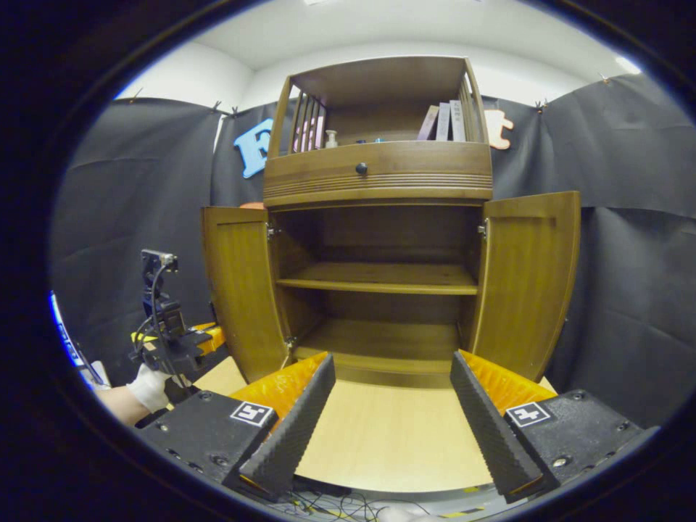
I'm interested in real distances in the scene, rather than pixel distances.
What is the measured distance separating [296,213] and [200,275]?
631 mm

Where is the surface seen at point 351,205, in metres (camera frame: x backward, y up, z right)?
(-0.519, 0.144, 0.006)

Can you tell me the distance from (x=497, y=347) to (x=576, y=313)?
2.657ft

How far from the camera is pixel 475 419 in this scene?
7.4cm

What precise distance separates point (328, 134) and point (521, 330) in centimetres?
98.4

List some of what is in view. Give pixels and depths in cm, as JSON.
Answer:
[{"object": "pale table", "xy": [383, 435], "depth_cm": 40.9}, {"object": "shoe cabinet", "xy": [376, 239], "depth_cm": 94.0}, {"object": "books", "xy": [444, 121], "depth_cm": 60.1}]

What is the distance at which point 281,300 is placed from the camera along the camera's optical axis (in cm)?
65.5

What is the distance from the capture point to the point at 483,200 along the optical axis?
419mm

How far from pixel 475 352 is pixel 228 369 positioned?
2.610 feet

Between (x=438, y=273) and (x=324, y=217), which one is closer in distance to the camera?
(x=438, y=273)

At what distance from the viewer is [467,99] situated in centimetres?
48.7

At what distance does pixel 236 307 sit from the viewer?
45.2 centimetres

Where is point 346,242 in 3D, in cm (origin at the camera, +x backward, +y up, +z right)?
(-96.4, 8.7, -0.9)

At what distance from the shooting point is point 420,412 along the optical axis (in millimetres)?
478

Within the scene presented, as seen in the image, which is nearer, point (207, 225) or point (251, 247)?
point (207, 225)

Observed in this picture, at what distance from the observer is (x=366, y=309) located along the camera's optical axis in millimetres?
979

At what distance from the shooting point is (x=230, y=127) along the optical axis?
1001 millimetres
